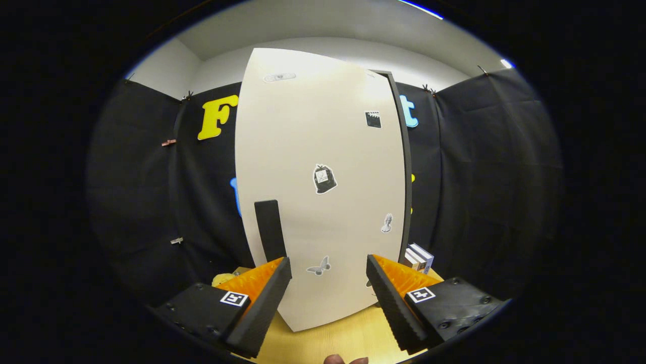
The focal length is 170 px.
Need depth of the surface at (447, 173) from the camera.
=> 89 centimeters.
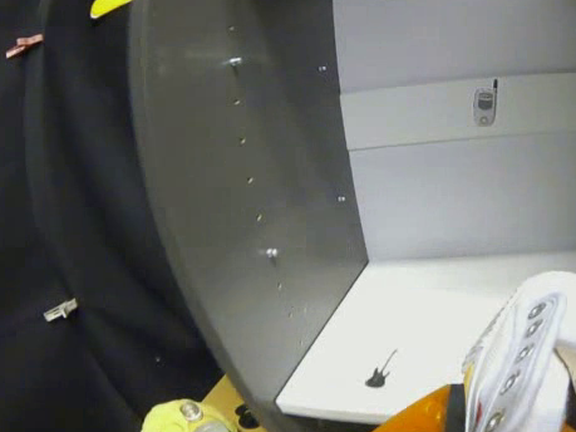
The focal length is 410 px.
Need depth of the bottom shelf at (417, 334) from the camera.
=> 33 centimeters.
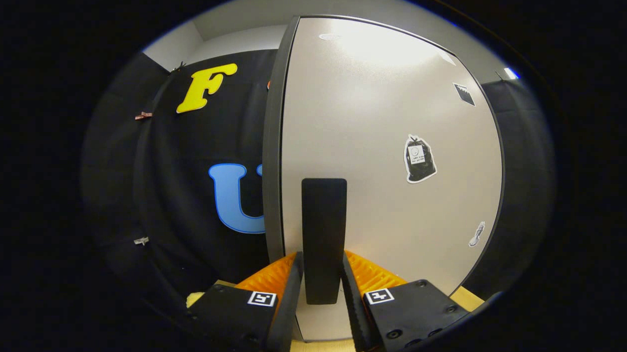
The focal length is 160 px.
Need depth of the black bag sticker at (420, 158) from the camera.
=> 14 centimeters.
